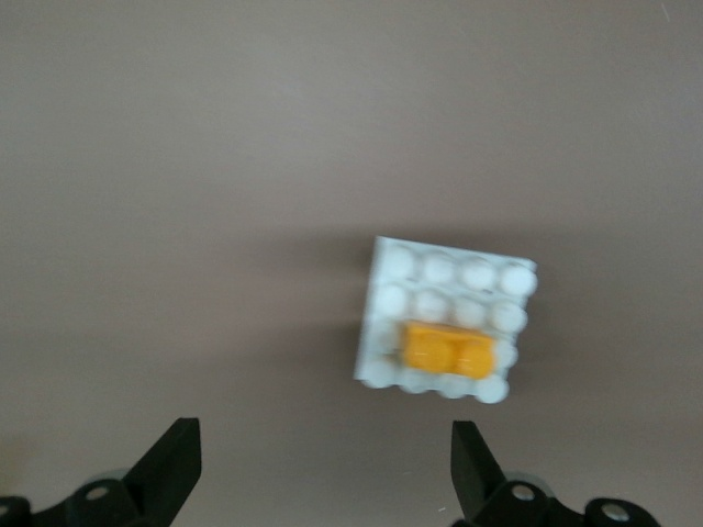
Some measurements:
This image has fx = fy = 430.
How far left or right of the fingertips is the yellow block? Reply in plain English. Should be 70 mm right.
